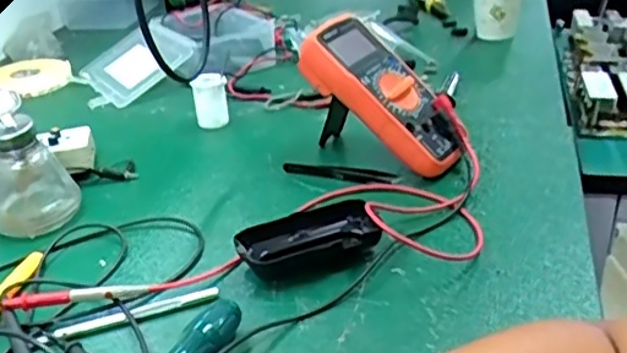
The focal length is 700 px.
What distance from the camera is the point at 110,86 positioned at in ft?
2.902

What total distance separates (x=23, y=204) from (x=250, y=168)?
211 millimetres

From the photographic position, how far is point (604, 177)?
62.6 centimetres

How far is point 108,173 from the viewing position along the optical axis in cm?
67.1

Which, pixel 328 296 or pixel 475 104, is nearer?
pixel 328 296

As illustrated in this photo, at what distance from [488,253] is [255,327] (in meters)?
0.184

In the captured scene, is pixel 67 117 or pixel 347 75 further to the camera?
pixel 67 117

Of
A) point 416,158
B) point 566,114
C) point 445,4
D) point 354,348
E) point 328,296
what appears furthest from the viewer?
point 445,4

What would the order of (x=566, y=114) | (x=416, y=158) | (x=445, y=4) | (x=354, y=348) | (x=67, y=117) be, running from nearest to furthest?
(x=354, y=348) < (x=416, y=158) < (x=566, y=114) < (x=67, y=117) < (x=445, y=4)

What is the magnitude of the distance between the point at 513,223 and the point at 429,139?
112 millimetres

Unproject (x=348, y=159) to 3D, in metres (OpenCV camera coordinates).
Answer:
(0.036, -0.017, 0.727)

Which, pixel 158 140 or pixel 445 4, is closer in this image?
pixel 158 140

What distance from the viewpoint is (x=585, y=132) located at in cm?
69.6

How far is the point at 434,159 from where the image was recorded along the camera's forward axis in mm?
620

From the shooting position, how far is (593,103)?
0.693 metres

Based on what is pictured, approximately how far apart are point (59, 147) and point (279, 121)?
0.235 m

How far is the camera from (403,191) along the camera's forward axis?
2.009 feet

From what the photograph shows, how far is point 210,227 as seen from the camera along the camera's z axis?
1.913 feet

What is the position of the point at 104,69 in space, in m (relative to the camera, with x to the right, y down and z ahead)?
(-0.284, -0.146, 0.939)

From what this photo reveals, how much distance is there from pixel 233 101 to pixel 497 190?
13.24 inches

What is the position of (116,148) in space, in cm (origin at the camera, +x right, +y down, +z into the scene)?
(-20.9, -2.9, 73.4)

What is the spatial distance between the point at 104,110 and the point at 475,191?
1.511 feet

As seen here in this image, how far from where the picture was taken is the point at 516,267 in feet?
1.688
